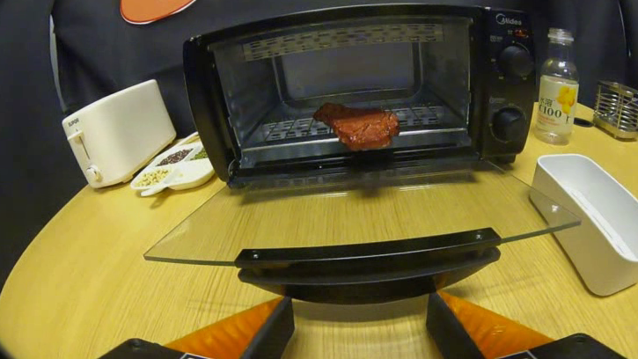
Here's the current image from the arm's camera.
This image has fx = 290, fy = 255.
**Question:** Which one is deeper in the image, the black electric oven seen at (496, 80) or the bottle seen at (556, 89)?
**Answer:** bottle

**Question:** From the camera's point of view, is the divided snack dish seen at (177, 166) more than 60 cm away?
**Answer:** nope

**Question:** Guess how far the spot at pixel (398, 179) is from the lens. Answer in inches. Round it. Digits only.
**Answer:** 11

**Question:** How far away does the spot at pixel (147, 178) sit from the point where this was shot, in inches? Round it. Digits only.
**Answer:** 14

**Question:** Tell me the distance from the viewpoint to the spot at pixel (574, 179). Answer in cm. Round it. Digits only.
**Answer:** 18

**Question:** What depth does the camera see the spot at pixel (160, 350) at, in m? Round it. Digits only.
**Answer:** 0.07

